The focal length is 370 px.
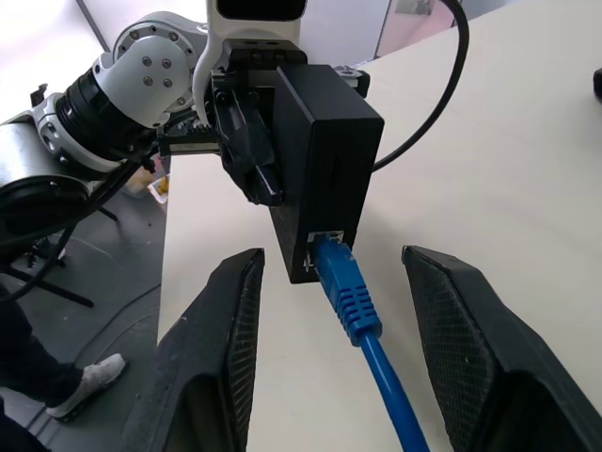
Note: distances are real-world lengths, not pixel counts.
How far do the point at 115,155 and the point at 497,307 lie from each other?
24.9 centimetres

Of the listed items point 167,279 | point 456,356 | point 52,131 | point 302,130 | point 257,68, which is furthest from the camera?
point 167,279

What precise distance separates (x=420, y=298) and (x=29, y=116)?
0.281 metres

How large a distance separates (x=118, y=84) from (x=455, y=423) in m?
0.236

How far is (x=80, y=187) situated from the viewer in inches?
9.96

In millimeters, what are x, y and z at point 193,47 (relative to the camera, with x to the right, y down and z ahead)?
(-61, -106, 219)

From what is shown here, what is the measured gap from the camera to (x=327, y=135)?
0.100 metres

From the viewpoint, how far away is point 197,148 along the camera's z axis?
213 millimetres

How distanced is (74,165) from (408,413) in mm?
255

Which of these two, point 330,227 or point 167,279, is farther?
point 167,279

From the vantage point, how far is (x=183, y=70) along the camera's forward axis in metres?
0.220

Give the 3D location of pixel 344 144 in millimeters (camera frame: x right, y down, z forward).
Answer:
(13, -22, 103)

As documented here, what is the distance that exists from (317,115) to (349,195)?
0.027 m

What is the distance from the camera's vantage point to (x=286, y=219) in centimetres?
13.0

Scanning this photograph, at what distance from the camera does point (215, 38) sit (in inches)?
6.75

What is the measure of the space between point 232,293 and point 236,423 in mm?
24

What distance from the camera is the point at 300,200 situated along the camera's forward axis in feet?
0.373

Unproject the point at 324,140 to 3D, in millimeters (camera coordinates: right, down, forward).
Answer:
(8, -23, 101)

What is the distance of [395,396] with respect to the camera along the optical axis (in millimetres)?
73

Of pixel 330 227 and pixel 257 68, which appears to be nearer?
pixel 330 227

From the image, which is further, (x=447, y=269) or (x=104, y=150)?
(x=104, y=150)

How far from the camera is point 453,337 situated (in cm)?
7.1

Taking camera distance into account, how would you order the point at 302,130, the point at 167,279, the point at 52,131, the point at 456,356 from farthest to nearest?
the point at 167,279 → the point at 52,131 → the point at 302,130 → the point at 456,356
